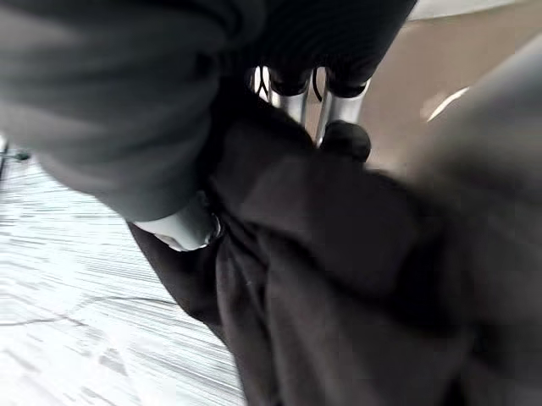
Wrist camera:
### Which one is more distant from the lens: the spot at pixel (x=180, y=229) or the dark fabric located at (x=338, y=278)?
The spot at pixel (x=180, y=229)

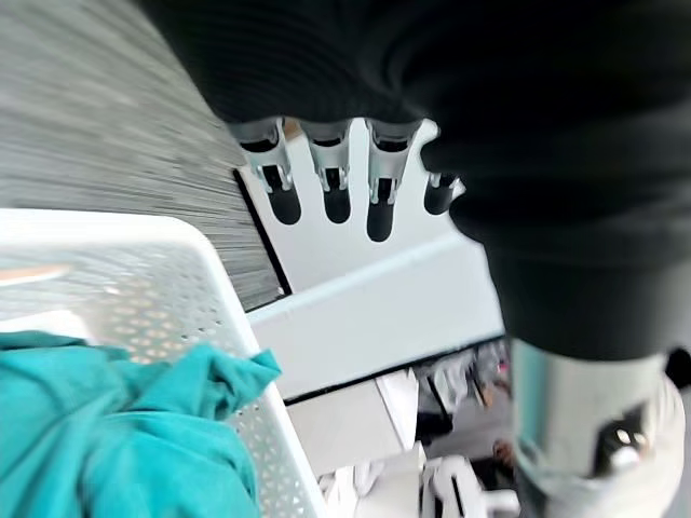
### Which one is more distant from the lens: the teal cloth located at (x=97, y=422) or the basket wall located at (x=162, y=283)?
The basket wall

